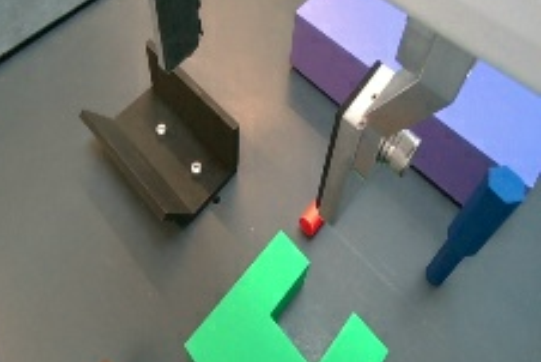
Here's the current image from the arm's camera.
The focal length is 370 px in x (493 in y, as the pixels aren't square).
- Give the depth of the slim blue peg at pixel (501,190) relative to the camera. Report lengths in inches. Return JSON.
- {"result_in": 8.9}
